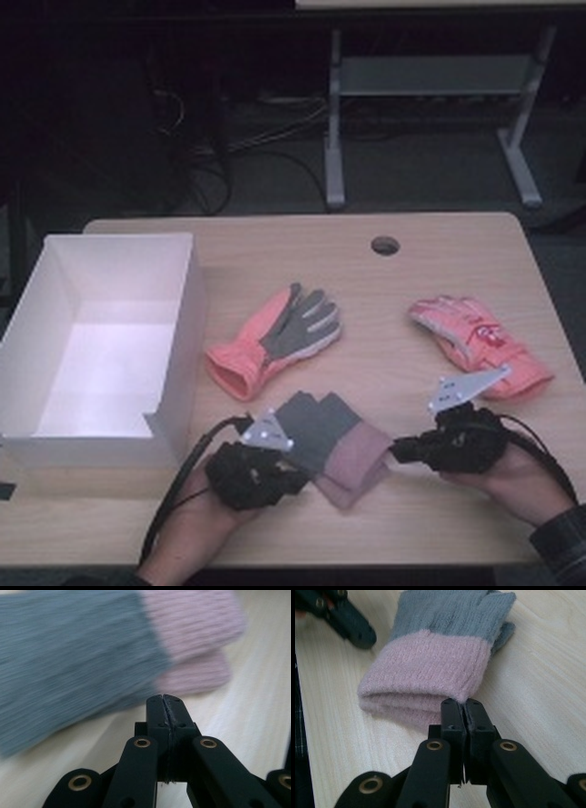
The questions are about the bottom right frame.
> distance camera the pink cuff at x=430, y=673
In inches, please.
4.6
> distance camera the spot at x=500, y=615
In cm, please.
14.5
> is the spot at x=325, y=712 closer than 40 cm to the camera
yes
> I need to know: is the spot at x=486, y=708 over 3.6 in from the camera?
yes
